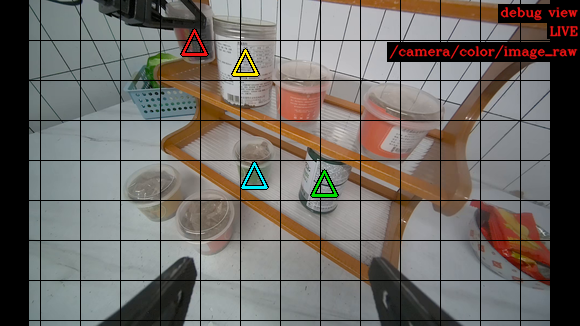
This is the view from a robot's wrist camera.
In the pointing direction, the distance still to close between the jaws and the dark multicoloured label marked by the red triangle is 286 millimetres.
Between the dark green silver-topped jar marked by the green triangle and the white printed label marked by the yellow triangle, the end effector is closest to the dark green silver-topped jar.
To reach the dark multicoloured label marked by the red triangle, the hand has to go left.
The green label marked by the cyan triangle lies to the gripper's left.
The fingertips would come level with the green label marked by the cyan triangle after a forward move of 229 millimetres.
